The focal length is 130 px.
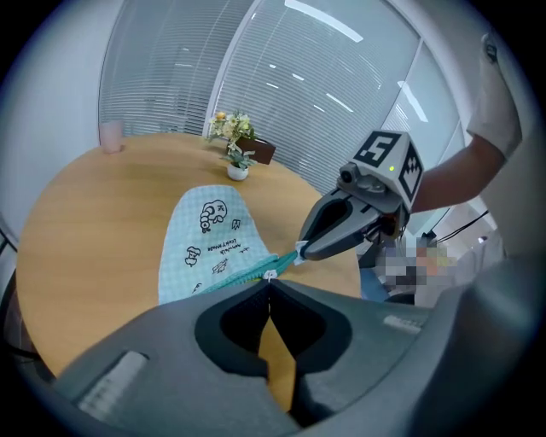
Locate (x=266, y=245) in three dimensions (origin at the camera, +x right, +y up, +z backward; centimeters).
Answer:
(-1.2, -5.2, -24.0)

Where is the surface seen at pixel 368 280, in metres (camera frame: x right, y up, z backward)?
(0.577, -0.377, -0.629)

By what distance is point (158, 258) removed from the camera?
14.0 centimetres

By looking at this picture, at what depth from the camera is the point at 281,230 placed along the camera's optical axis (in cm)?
29.4

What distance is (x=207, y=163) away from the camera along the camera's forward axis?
1.321ft

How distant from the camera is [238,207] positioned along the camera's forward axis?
0.656ft

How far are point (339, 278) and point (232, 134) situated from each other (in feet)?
1.894

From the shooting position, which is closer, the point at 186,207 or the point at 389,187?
the point at 389,187

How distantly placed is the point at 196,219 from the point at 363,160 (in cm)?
23.6

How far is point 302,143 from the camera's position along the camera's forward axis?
82.0cm

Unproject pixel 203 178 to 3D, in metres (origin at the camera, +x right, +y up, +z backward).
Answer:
(-0.191, 0.109, -0.322)

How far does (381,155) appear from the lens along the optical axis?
11.7cm

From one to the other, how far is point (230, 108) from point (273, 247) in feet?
2.880

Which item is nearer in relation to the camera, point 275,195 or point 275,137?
point 275,195

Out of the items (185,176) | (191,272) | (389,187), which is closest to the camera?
(389,187)

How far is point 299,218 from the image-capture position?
14.51 inches

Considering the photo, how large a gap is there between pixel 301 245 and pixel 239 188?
0.848 feet

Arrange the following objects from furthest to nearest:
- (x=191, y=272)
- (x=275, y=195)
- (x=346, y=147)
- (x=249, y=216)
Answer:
1. (x=346, y=147)
2. (x=275, y=195)
3. (x=249, y=216)
4. (x=191, y=272)

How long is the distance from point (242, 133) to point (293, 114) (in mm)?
473

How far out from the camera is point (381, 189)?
0.122m

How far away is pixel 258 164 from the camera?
594 millimetres

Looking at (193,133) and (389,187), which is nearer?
(389,187)

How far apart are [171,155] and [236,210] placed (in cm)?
38.8
